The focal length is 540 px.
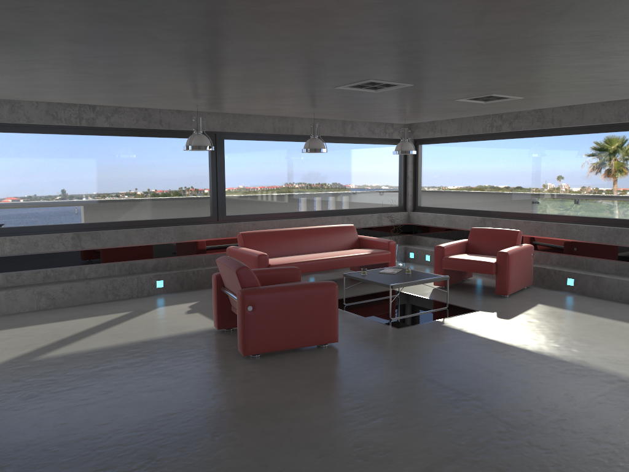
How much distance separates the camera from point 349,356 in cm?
532

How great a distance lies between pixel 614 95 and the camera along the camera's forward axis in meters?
6.28

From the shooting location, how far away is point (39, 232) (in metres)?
7.51

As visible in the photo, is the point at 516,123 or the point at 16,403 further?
the point at 516,123

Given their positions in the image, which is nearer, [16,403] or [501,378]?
[16,403]

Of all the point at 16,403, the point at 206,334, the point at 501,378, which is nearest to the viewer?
the point at 16,403

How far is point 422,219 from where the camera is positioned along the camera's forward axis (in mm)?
11006

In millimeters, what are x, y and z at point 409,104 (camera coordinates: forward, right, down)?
(6929, 1207, -1676)

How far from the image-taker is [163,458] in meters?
3.42

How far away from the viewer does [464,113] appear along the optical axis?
26.4 ft

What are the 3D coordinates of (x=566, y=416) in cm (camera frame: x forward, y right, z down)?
(397, 183, 132)

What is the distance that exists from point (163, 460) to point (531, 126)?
7730mm

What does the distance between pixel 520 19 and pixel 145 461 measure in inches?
137

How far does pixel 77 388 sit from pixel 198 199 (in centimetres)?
469

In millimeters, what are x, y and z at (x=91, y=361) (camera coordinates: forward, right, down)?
(5214, -2137, 1202)

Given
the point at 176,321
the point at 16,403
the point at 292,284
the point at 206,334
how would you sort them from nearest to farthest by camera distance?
the point at 16,403 < the point at 292,284 < the point at 206,334 < the point at 176,321

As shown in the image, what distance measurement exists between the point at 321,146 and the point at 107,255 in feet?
11.5

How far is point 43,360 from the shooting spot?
17.2 ft

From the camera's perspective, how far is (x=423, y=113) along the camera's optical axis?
801 cm

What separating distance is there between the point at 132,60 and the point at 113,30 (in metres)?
0.90

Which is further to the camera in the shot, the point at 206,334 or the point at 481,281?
the point at 481,281

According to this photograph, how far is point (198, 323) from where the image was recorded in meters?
6.52

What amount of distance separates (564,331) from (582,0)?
4.25m
